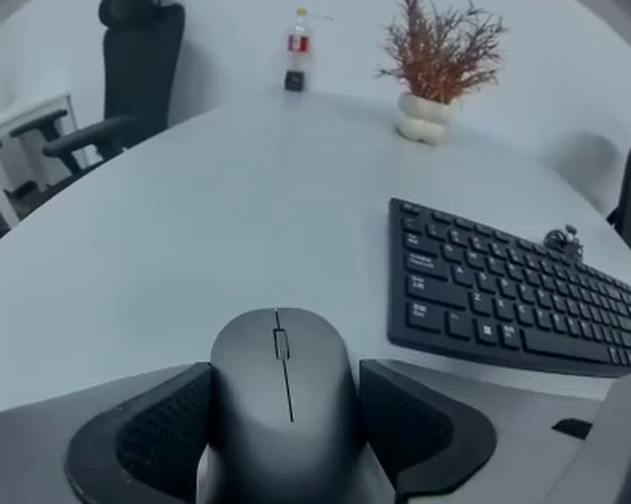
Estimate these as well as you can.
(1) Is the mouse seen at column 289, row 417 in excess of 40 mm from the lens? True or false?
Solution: True
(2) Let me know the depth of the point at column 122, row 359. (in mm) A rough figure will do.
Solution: 87
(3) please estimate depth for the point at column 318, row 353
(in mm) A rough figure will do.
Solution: 95
